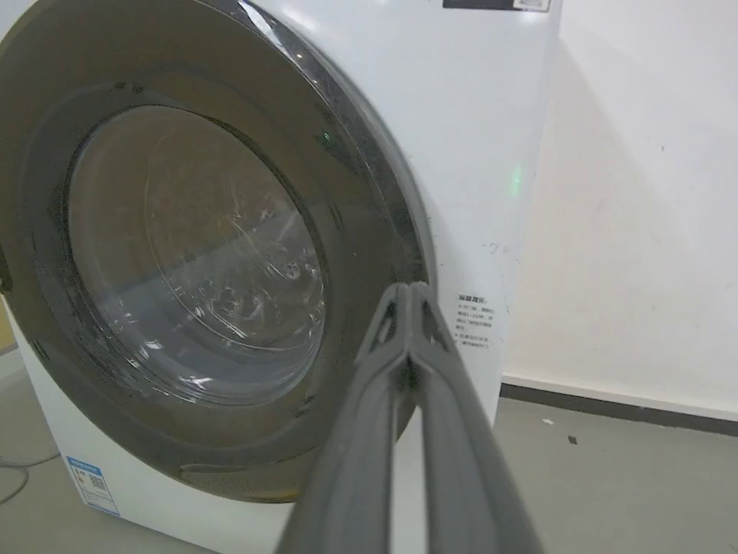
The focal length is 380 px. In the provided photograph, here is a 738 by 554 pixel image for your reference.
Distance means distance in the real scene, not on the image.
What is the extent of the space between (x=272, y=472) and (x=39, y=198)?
1.198 ft

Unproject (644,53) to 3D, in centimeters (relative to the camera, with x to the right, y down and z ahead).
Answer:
(46.2, -37.7, 57.8)

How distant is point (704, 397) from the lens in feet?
2.489

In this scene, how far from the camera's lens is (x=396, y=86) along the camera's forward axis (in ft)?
0.859

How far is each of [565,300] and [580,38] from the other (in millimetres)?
495

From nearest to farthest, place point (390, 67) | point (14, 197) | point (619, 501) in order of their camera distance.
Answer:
point (390, 67) → point (14, 197) → point (619, 501)

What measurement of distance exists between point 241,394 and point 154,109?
29.5 cm

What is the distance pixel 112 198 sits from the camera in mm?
421

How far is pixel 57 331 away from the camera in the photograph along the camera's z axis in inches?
17.52

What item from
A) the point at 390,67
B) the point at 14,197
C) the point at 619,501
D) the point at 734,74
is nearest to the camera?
the point at 390,67

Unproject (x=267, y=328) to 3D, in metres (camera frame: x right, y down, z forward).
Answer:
(-0.114, 0.059, 0.439)

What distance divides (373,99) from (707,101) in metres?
0.670

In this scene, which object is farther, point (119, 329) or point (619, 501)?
point (619, 501)

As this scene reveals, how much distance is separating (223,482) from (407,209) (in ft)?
1.175

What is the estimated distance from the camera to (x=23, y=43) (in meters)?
0.315

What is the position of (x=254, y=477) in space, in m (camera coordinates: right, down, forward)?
(-0.116, 0.205, 0.394)

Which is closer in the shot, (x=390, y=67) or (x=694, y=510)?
(x=390, y=67)

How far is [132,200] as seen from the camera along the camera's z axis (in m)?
0.425

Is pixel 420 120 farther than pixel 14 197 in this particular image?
No

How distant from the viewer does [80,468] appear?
0.598m

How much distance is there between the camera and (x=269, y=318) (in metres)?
0.436

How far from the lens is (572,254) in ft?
2.421

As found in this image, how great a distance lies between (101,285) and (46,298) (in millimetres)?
55
